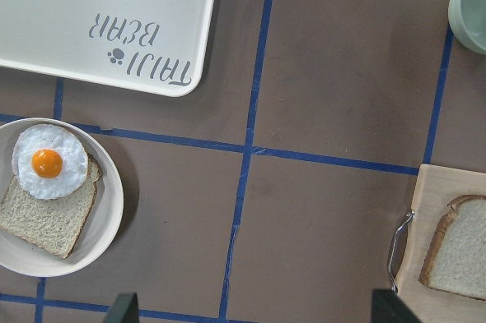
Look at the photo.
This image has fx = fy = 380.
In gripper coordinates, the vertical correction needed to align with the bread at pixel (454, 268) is 4.6 in down.
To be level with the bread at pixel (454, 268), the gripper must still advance 12.7 in.
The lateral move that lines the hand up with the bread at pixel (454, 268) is 11.2 in right.
